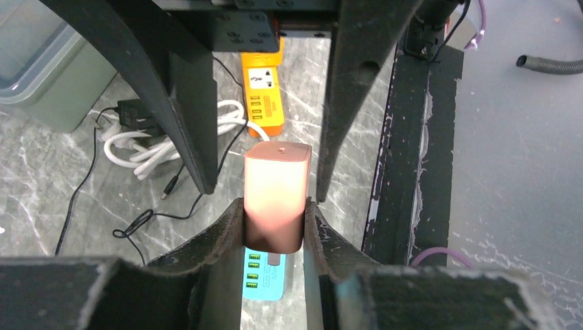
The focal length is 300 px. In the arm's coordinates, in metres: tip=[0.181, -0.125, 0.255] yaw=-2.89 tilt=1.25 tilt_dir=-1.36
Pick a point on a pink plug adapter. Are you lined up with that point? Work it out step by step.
Pink plug adapter: pixel (276, 159)
Going straight down, the gripper lands at: (278, 201)
Gap right in the image ≈ -0.004 m
Gap up in the image ≈ 0.008 m
Image right, in the arm's axes = (cos(yaw), sin(yaw)) = (cos(-2.89), sin(-2.89)) = (-0.969, -0.249)
Image up, in the arm's axes = (-sin(yaw), cos(yaw)) = (0.249, -0.969)
Move = gap right × image right + gap up × image up = -0.004 × (-0.969, -0.249) + 0.008 × (0.249, -0.969) = (0.006, -0.007) m
Target = tip + move = (0.181, -0.125) + (0.006, -0.007) = (0.187, -0.132) m
Length of the move = √(0.006² + (-0.007)²) = 0.009 m
Lined up (within 0.02 m)? 0.009 < 0.02, so yes
